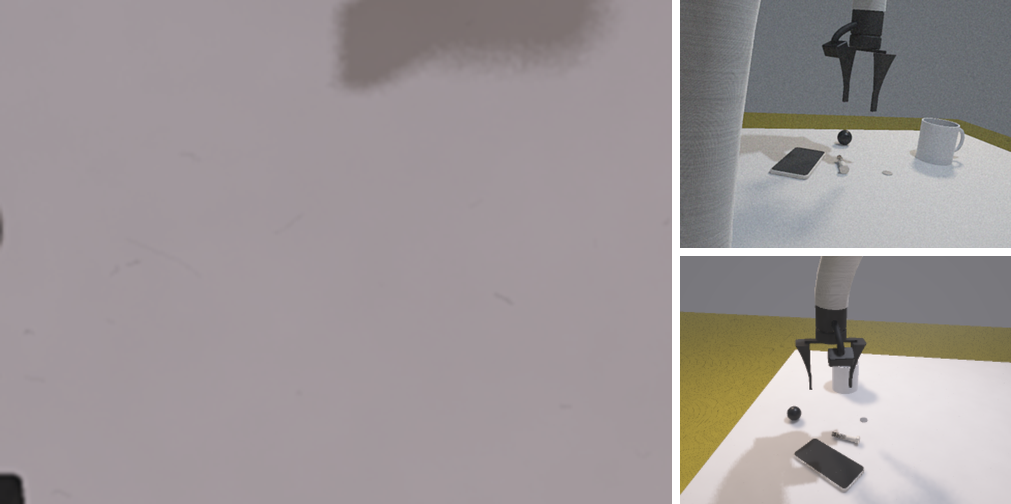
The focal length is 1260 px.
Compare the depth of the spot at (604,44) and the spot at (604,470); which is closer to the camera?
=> the spot at (604,44)
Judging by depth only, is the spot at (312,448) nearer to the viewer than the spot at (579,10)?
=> no
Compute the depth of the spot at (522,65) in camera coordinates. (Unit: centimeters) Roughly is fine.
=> around 23 cm
